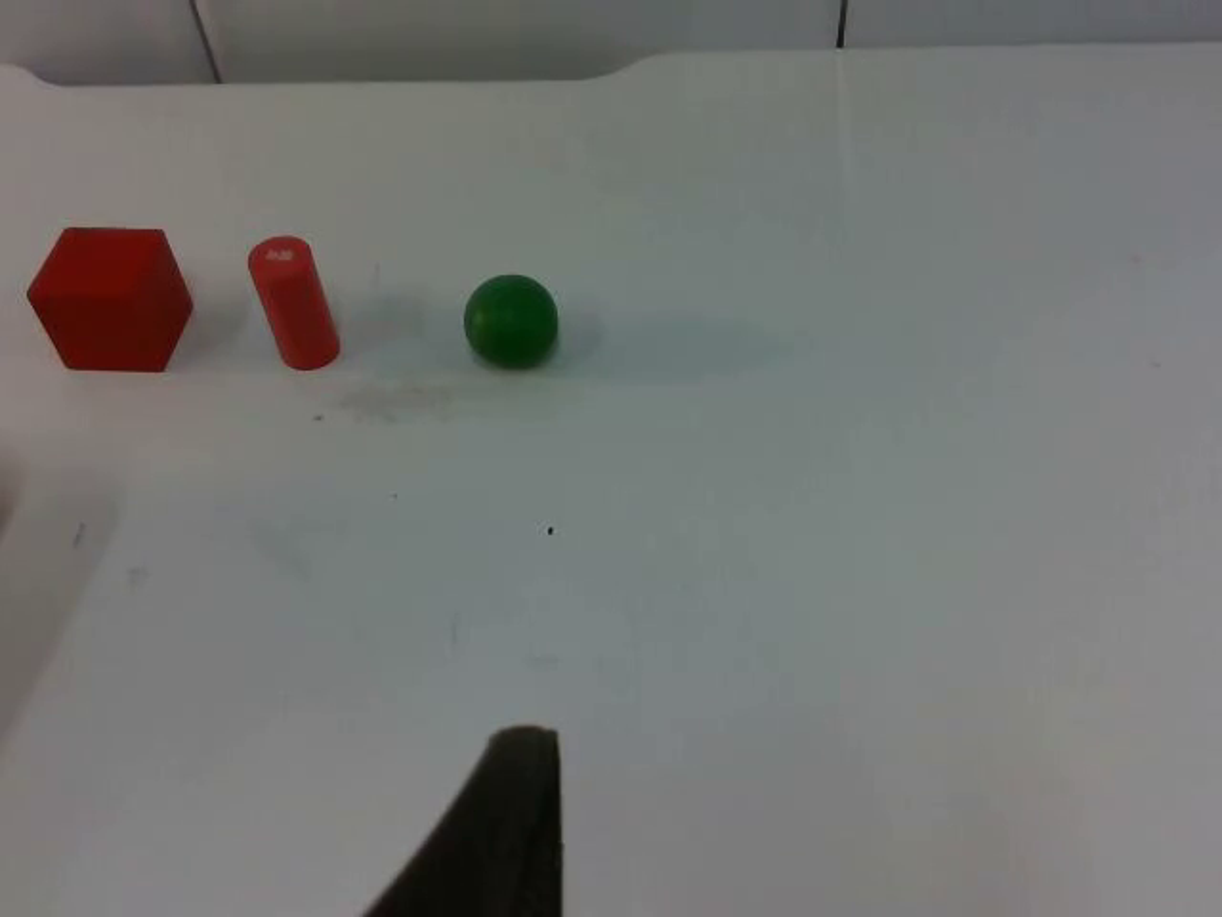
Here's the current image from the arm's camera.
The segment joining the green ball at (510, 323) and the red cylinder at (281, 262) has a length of 105 mm.
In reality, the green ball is 42 mm wide.
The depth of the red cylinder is 524 mm.
